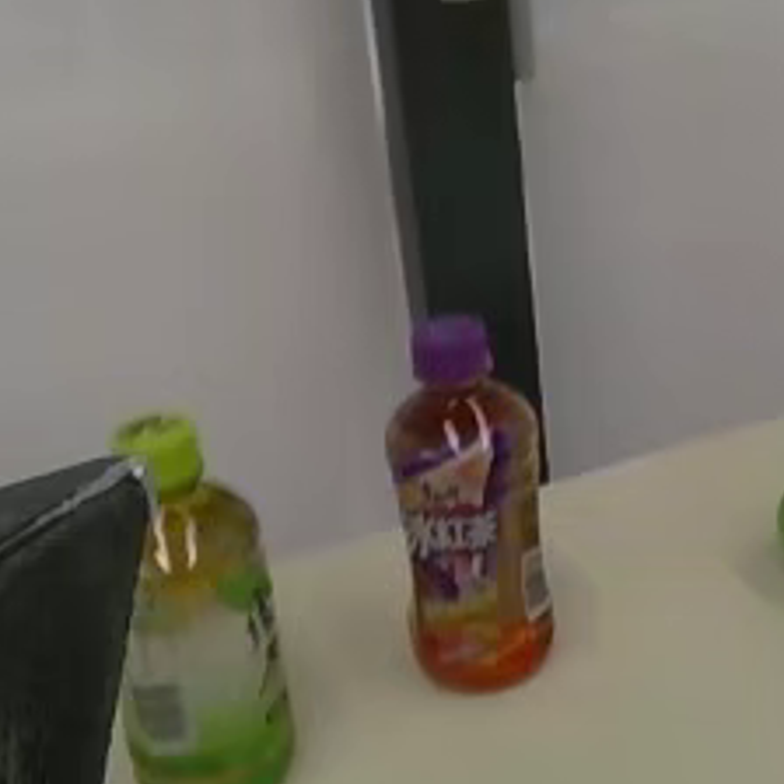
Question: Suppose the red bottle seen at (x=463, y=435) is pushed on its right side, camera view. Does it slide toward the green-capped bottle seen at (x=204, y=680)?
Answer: Yes.

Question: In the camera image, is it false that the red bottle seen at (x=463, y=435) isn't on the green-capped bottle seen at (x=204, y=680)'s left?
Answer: No.

